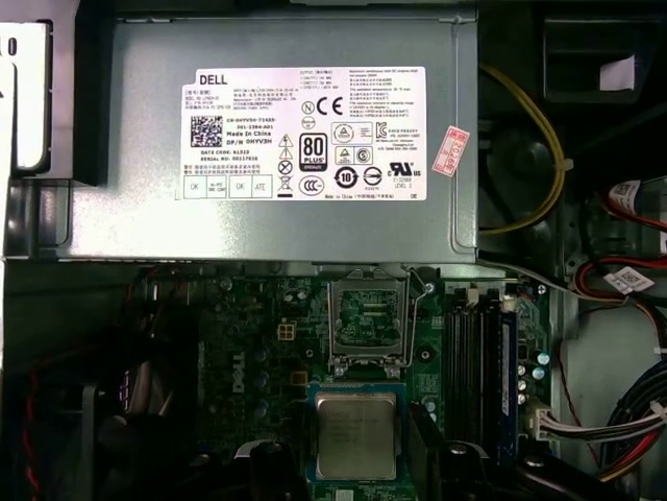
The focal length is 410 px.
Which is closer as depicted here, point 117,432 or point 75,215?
point 75,215

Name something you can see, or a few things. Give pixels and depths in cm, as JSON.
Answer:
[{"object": "socket", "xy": [365, 318], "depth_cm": 27.0}, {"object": "cpu", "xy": [356, 432], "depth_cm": 15.2}, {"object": "grey power supply", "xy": [137, 157], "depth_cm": 13.1}]

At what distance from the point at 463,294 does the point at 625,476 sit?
0.410 ft

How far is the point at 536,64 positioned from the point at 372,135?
59 millimetres

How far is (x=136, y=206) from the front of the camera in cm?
13.1

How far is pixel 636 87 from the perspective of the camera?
13.0 centimetres

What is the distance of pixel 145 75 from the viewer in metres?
0.13

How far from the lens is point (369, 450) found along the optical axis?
15.2 centimetres

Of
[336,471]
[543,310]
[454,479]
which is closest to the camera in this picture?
[454,479]

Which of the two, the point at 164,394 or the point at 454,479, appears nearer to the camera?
the point at 454,479

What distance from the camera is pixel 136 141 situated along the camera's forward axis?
0.13 metres

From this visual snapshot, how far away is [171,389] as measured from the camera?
0.680 ft

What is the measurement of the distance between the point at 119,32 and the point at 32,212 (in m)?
0.06

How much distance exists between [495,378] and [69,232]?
23.9 centimetres

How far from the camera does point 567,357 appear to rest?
276 millimetres

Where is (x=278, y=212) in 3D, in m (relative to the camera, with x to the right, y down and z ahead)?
(-0.017, -0.014, 0.130)

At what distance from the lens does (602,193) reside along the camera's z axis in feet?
0.74

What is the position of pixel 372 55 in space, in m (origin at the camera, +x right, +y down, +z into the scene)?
(0.012, -0.063, 0.130)
